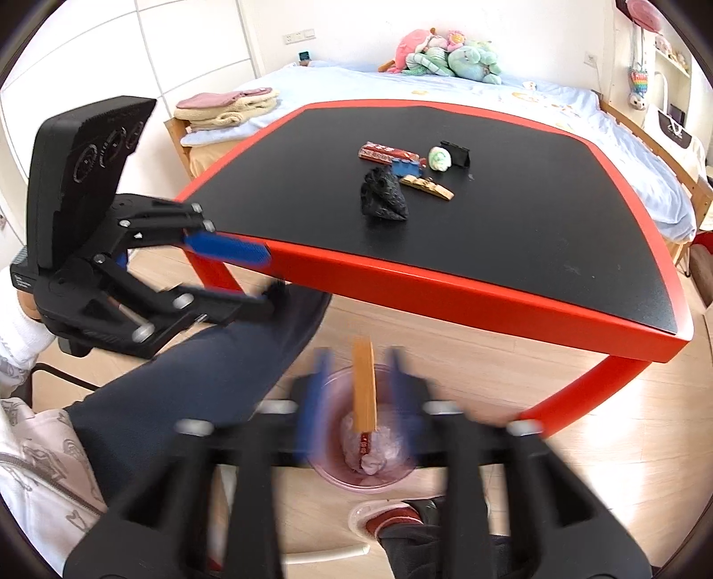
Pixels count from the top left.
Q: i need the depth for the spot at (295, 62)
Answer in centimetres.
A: 136 cm
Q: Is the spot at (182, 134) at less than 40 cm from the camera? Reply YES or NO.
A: NO
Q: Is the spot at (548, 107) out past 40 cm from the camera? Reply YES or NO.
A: YES
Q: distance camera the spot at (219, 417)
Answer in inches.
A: 11 in
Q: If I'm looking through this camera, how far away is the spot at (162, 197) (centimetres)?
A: 123 cm
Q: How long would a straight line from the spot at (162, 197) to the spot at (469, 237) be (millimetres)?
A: 1656 mm
